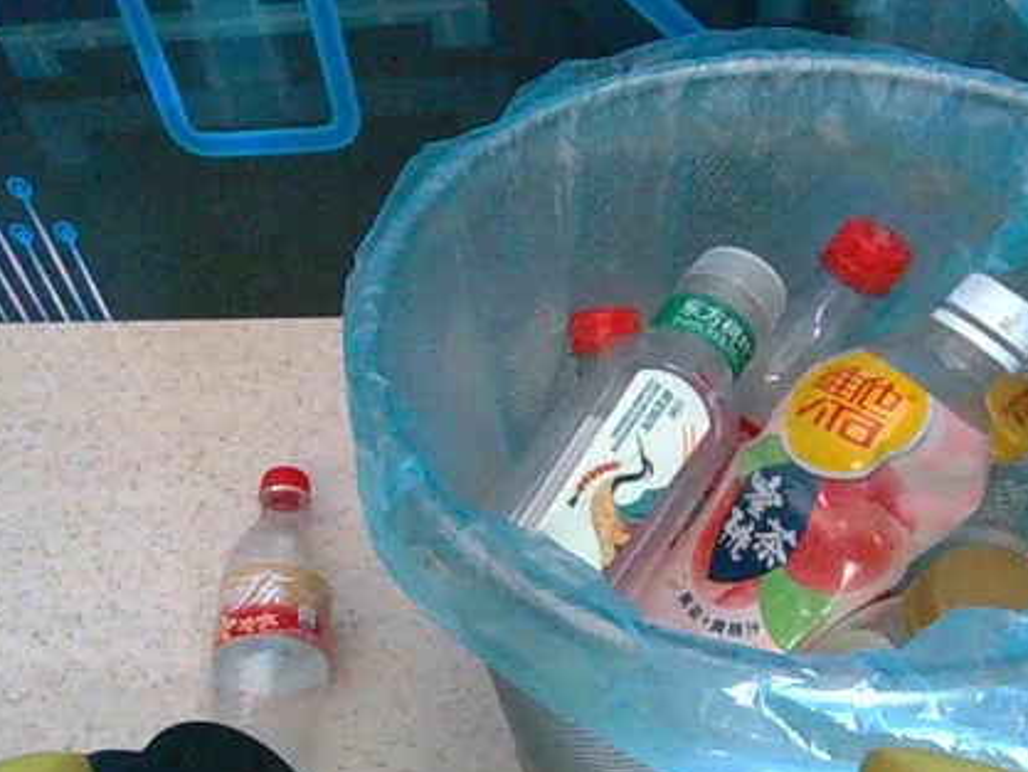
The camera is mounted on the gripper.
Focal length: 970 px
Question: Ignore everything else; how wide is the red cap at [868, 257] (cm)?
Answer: That'd be about 3.0cm.

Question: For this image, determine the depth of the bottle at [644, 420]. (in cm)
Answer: Roughly 33.3cm.

